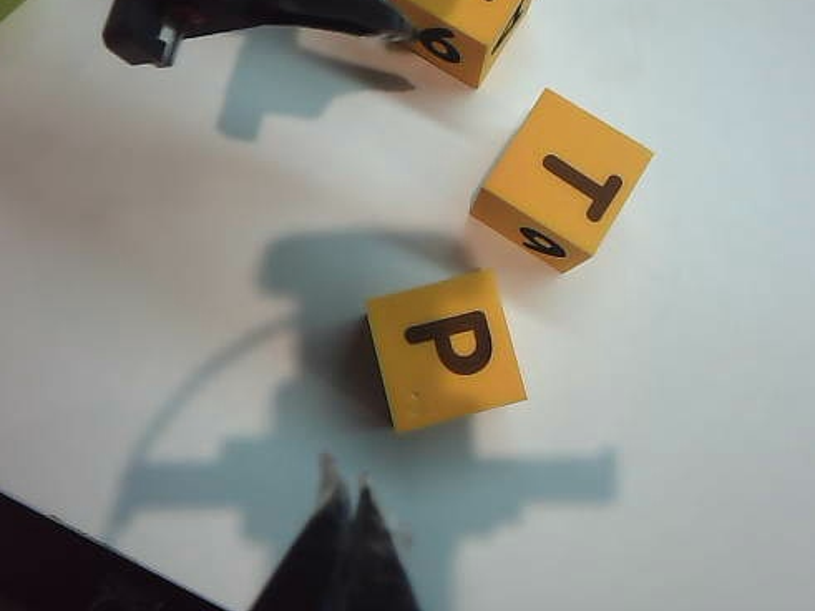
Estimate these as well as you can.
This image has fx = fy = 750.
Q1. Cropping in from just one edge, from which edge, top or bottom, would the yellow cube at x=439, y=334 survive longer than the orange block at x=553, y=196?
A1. top

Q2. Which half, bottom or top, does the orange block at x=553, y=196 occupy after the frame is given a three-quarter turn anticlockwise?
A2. bottom

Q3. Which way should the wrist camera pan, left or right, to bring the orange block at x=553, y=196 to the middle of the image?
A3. right

